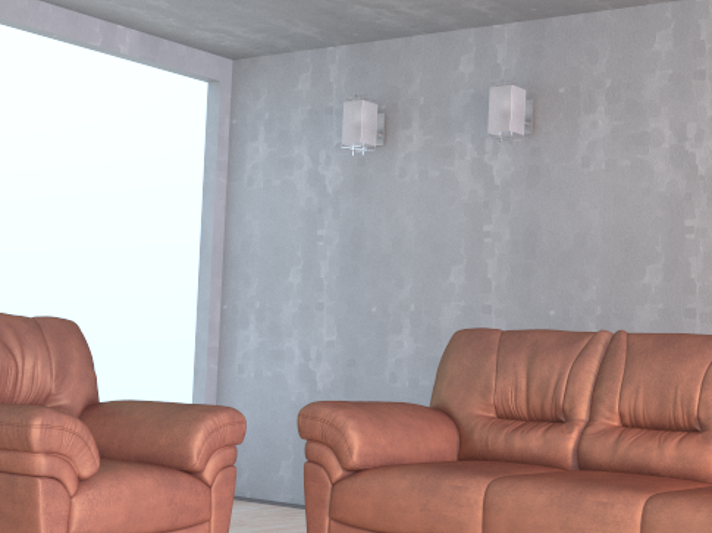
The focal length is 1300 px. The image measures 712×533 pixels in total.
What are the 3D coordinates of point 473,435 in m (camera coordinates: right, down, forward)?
(0.45, 0.65, 4.94)

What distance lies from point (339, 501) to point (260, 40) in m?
3.21

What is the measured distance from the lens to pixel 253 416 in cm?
717

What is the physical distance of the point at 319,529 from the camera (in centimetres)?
459

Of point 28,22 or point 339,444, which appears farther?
point 28,22

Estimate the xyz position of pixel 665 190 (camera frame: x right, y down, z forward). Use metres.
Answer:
(1.38, -0.34, 5.77)

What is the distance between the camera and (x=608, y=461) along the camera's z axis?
14.9 ft

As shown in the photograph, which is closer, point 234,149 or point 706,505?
point 706,505

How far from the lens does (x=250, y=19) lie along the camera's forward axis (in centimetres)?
657

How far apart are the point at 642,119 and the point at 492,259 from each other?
0.99m

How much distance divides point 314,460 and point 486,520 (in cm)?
75

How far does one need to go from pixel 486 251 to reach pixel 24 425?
2.97 meters

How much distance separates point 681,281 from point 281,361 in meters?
2.36

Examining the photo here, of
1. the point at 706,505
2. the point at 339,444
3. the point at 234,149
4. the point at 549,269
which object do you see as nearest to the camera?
the point at 706,505

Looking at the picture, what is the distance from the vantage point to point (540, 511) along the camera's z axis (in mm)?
4028

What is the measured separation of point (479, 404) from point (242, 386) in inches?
97.0

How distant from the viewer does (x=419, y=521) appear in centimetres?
431

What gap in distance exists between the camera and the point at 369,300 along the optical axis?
6743mm

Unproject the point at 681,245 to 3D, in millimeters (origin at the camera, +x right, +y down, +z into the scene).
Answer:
(1437, -90, 5696)

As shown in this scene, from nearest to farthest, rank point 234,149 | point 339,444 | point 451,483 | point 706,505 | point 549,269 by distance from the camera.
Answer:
1. point 706,505
2. point 451,483
3. point 339,444
4. point 549,269
5. point 234,149

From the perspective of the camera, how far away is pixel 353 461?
14.8 feet

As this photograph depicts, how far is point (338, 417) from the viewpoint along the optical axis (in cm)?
458

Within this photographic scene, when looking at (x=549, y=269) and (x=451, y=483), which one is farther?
(x=549, y=269)
